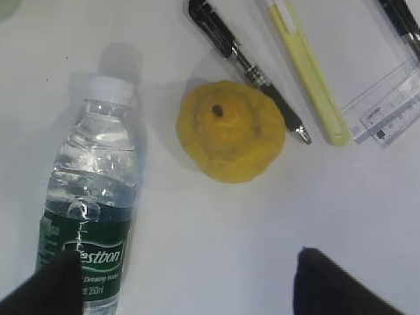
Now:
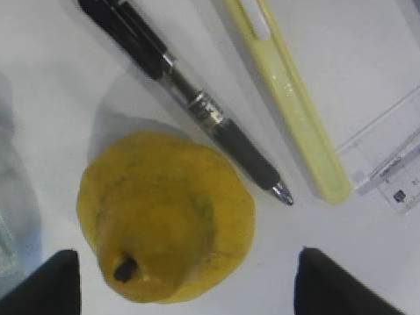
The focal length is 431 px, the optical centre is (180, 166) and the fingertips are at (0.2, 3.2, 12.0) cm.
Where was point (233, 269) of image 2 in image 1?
[272, 156]
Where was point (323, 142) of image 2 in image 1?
[331, 101]
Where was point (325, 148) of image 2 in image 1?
[332, 105]
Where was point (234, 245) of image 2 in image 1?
[273, 135]
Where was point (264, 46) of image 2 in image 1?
[293, 38]
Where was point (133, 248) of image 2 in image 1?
[220, 104]
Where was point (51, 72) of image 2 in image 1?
[165, 52]
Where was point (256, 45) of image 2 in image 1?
[287, 37]
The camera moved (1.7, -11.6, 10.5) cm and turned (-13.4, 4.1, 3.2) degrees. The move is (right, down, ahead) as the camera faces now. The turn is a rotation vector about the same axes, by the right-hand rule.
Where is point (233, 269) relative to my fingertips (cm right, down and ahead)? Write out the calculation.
Match in image 1: (272, 156)
Lens distortion: small
With the camera's turn undone = (272, 156) rotated by (13.4, -4.1, -3.2) degrees = (239, 49)
Shift in y = 49 − 269 = -220 px
Pixels from centre = 49 − 166 = -117 px
Depth = (focal length × move down − pixels from centre × move ahead) / shift = (431 × (-11.6) − (-117) × 10.5) / (-220) = (-4999.6 − (-1228.5)) / (-220) = -3771.1 / (-220) = 17.1 cm
Right of the camera = (x − centre x) × depth / focal length = (233 − 180) × 17.1 / 431 = 2.1 cm
Down from the camera = (y − centre y) × depth / focal length = (269 − 166) × 17.1 / 431 = 4.1 cm
From the fingertips = (right, down, depth) − fingertips = (2.1, 4.1, 17.1) − (0.2, 3.2, 12.0) = (1.9, 0.9, 5.1) cm
Would closing now pinch that exact spot? no
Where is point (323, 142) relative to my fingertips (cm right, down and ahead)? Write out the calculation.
Match in image 1: (331, 101)
Lens distortion: small
With the camera's turn undone = (331, 101) rotated by (13.4, -4.1, -3.2) degrees = (299, -13)
Shift in y = -13 − 142 = -155 px
Pixels from centre = -13 − 166 = -179 px
Depth = (focal length × move down − pixels from centre × move ahead) / shift = (431 × (-11.6) − (-179) × 10.5) / (-155) = (-4999.6 − (-1879.5)) / (-155) = -3120.1 / (-155) = 20.1 cm
Right of the camera = (x − centre x) × depth / focal length = (323 − 180) × 20.1 / 431 = 6.7 cm
Down from the camera = (y − centre y) × depth / focal length = (142 − 166) × 20.1 / 431 = -1.1 cm
From the fingertips = (right, down, depth) − fingertips = (6.7, -1.1, 20.1) − (0.2, 3.2, 12.0) = (6.5, -4.3, 8.1) cm
Would closing now pinch that exact spot? no
